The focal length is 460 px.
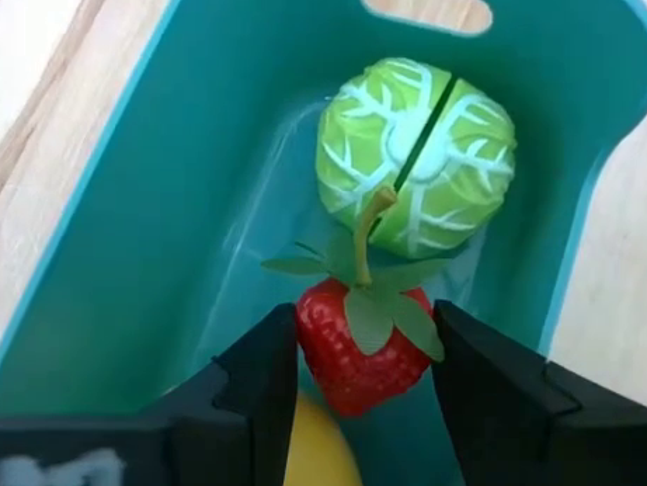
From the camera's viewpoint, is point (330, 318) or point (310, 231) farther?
point (310, 231)

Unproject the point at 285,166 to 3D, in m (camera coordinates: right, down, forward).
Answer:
(-0.013, -0.026, 0.154)

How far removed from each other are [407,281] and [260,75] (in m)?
0.079

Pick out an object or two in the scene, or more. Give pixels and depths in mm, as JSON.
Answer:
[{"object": "cabbage", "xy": [423, 158], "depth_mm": 106}, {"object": "strawberry", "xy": [358, 346], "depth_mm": 90}]

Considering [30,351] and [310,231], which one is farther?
[310,231]

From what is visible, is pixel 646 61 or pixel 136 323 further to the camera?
pixel 136 323

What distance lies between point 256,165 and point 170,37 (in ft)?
0.183

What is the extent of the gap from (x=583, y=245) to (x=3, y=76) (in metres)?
0.225

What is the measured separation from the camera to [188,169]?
124mm

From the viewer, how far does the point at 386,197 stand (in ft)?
0.318

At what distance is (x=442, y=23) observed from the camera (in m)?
0.163

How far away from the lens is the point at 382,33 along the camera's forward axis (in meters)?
0.126

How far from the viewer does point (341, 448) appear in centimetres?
10.7

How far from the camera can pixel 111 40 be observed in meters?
0.180

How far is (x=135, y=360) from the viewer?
126mm

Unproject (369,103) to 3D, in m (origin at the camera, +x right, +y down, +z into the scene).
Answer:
(0.011, -0.034, 0.112)

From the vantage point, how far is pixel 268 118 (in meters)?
0.150

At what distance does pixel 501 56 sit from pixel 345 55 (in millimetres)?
46
